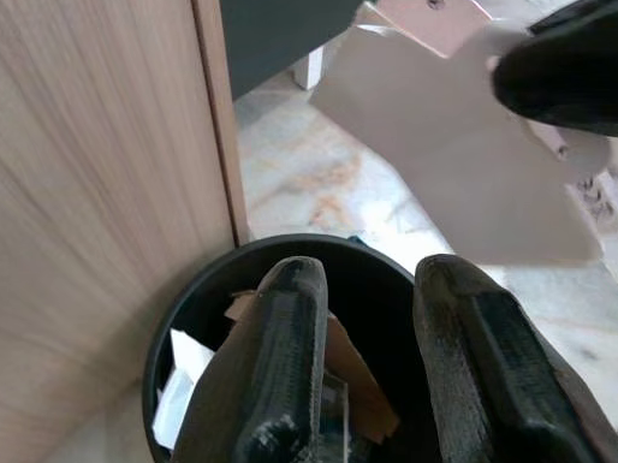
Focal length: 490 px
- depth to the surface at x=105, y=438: 65.8 centimetres
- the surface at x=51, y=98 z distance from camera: 25.8 centimetres
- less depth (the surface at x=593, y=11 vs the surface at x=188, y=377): The surface at x=593, y=11
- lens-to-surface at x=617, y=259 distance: 83.4 centimetres
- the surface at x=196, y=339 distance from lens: 49.4 centimetres
